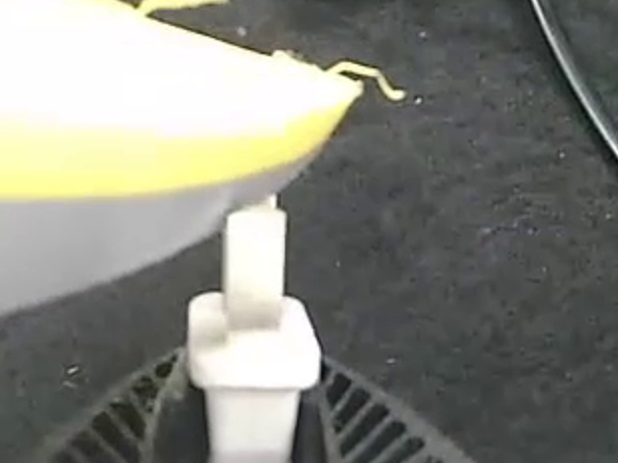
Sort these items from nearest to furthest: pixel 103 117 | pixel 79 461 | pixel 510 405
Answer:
pixel 103 117 < pixel 79 461 < pixel 510 405

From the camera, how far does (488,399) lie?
176 millimetres

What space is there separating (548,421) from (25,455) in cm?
9.9

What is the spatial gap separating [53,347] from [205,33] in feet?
0.257

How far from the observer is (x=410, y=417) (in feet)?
0.359

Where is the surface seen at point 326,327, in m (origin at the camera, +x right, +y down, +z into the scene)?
(0.003, 0.019, 0.180)

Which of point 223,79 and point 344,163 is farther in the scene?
point 344,163

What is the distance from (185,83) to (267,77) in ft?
0.051

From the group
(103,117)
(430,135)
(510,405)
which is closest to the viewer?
(103,117)

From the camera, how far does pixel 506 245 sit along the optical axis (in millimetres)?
189

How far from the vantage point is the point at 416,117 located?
0.658 feet

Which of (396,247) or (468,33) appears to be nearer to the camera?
(396,247)

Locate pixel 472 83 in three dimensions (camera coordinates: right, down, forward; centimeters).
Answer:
(3.7, -3.3, 20.5)

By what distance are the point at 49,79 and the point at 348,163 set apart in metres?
0.133

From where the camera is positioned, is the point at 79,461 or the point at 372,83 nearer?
the point at 79,461

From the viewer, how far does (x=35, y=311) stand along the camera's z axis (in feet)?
0.590

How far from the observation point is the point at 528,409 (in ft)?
0.574

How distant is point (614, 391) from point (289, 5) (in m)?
0.110

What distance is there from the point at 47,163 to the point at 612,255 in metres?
0.149

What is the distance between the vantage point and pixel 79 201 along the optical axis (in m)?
0.068

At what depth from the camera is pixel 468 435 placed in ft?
0.567

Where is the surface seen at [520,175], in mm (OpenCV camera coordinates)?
(45, -12, 196)

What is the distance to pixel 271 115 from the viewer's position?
9.1 cm
